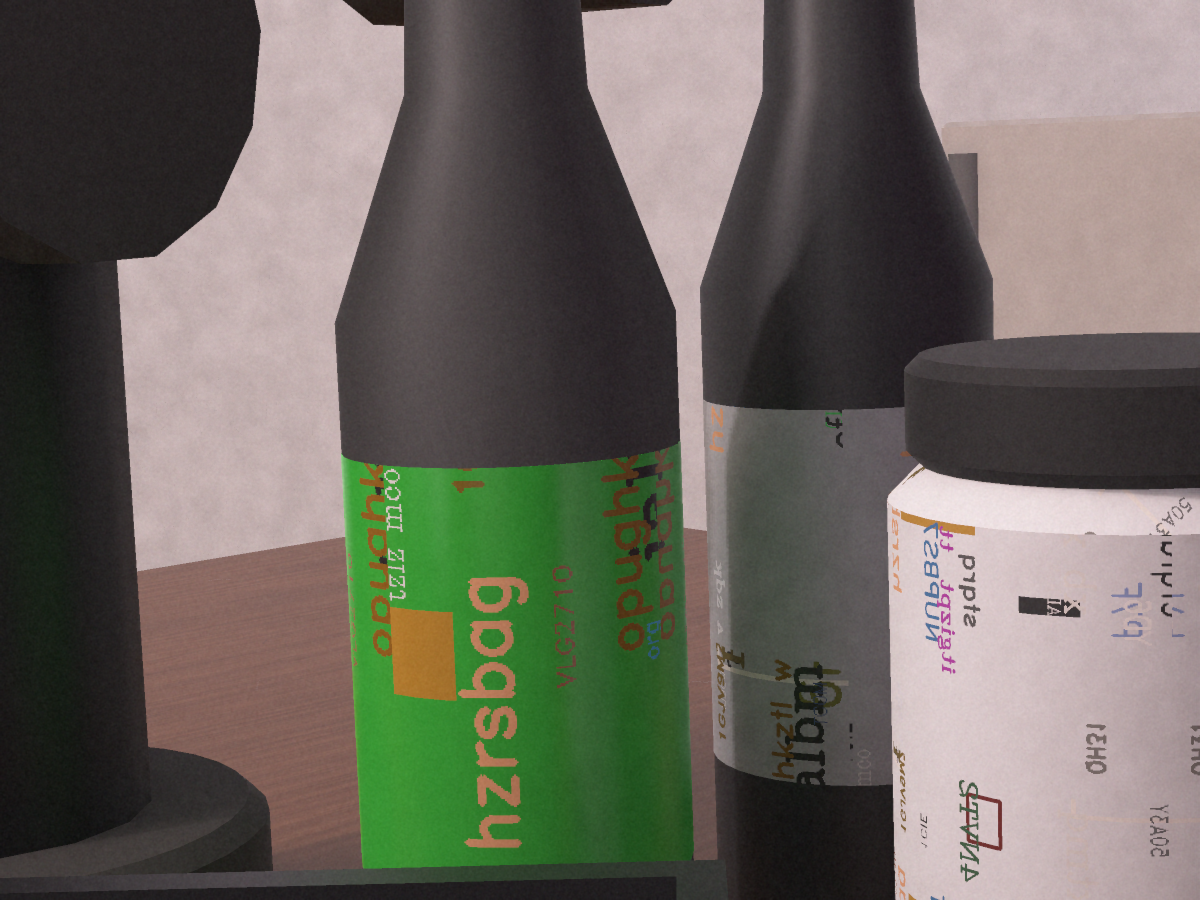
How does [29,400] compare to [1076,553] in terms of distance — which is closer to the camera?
[1076,553]

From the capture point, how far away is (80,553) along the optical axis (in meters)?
0.432

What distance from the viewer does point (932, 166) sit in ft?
1.429

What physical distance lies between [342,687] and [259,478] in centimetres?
214.0

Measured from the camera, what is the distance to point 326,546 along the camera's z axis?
987mm

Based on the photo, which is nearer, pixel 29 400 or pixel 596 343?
pixel 596 343

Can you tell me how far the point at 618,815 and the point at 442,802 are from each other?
3.0 cm

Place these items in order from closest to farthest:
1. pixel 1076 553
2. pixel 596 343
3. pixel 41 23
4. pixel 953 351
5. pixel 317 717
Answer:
pixel 1076 553 → pixel 953 351 → pixel 596 343 → pixel 41 23 → pixel 317 717

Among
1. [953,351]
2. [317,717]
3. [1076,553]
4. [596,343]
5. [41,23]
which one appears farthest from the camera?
[317,717]

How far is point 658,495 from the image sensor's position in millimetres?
375

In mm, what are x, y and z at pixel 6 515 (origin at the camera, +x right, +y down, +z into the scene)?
(-114, 13, 420)

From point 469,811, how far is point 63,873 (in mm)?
94

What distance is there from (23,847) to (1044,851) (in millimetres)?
226

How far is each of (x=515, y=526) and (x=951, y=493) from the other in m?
0.095

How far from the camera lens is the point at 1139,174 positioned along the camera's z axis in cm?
204.2

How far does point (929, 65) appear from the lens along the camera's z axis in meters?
2.459

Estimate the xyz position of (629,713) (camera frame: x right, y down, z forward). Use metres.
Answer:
(0.005, 0.045, 0.373)

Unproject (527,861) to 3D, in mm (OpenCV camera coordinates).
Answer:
(-12, 69, 369)

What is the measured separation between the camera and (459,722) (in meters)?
0.368

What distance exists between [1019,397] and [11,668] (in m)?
0.227

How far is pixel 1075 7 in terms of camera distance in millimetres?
2397

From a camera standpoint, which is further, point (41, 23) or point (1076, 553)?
point (41, 23)

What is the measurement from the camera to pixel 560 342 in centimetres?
36.0
